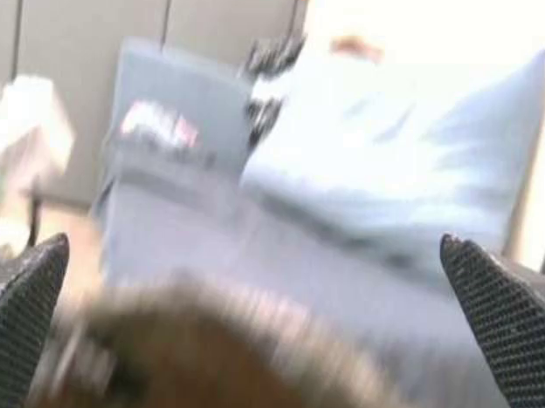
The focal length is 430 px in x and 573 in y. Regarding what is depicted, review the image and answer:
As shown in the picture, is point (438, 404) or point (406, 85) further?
point (406, 85)

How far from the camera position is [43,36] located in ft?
4.869

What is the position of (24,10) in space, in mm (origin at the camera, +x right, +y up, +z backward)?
(-878, 517, -1442)

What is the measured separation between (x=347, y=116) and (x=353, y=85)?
2.40 inches

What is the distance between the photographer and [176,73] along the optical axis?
144.3cm

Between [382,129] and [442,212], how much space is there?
0.587 ft

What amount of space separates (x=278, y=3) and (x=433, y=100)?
1.054 meters

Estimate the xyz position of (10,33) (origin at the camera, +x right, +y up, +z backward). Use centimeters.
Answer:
(-92.7, 45.5, -142.6)

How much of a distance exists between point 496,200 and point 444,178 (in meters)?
0.088

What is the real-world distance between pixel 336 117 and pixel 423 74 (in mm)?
181

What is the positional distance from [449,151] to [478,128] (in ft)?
0.196

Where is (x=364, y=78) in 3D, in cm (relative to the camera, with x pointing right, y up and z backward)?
(19.9, 20.8, -99.2)

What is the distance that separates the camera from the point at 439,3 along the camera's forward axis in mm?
1168

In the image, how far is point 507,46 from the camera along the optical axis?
38.75 inches

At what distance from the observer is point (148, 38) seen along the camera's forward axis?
1629mm

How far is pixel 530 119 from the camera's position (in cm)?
83.2

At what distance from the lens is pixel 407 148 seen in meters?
0.862

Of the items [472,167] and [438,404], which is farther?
[472,167]

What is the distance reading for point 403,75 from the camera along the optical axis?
950mm

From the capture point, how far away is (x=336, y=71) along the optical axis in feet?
3.422
